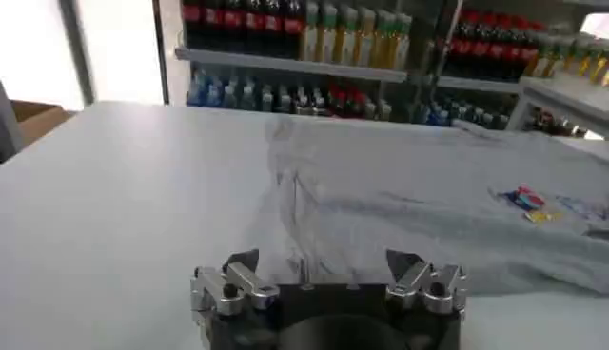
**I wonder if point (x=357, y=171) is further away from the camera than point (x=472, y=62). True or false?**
false

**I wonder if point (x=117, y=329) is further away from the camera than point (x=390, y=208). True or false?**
false

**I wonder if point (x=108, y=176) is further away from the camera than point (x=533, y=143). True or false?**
false

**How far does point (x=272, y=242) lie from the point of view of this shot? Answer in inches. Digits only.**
10.5

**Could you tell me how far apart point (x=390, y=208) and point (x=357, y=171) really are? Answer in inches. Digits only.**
3.1

